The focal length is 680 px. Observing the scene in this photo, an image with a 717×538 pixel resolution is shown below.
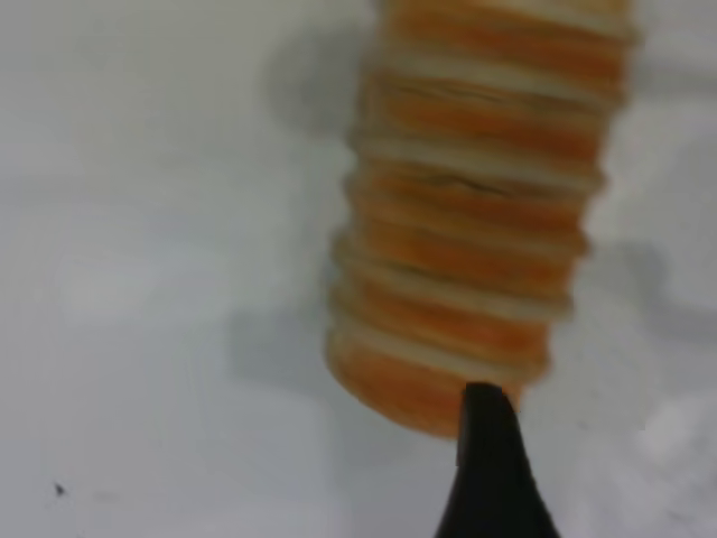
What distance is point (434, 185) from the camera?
16.3cm

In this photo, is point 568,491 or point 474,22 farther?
point 568,491

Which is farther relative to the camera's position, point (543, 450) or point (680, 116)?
point (543, 450)

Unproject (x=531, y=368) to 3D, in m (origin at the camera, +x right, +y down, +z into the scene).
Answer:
(0.043, 0.023, 0.177)

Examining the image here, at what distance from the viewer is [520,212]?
16.4 centimetres

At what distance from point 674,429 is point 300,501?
11.8 cm

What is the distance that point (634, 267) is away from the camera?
0.202 metres

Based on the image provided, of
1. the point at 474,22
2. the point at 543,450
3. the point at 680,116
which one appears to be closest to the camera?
the point at 474,22

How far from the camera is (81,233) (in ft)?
0.687

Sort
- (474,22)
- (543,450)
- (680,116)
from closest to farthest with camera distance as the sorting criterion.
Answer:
(474,22)
(680,116)
(543,450)

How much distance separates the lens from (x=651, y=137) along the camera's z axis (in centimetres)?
19.5

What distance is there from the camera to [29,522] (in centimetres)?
22.9

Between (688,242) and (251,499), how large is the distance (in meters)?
0.155

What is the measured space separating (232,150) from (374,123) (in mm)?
52

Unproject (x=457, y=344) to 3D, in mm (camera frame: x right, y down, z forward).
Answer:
(22, 16, 168)

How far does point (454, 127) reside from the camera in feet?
0.525

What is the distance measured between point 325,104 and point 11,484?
0.160m

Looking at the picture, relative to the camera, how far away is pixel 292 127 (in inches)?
7.87

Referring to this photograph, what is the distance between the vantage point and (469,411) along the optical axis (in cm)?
11.7

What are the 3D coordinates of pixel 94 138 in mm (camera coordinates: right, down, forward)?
(-80, -41, 203)

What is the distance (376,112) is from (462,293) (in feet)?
0.162

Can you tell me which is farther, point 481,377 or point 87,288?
point 87,288

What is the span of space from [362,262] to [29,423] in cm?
12.8
